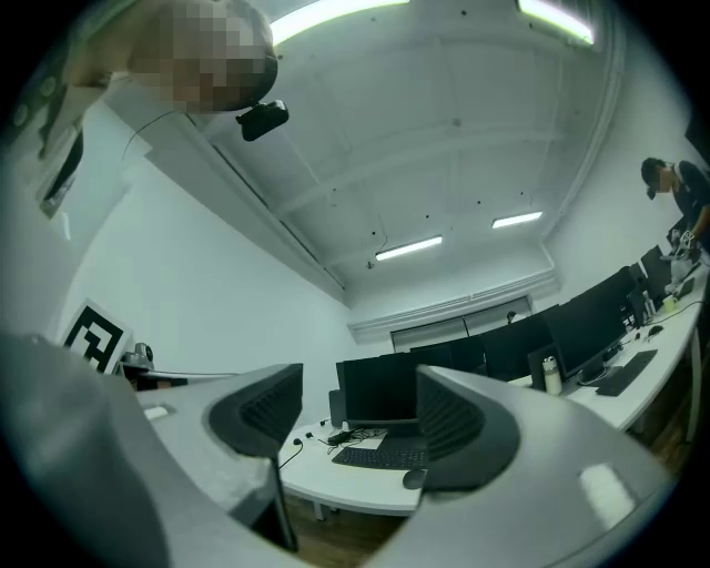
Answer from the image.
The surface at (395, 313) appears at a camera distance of 3.595 meters.
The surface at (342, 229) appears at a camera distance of 3.055 meters.
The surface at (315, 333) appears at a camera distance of 2.523 meters.
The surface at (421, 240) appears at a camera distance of 2.671 meters.
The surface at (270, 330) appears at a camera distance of 1.721 meters.
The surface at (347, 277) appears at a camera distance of 4.407 meters.
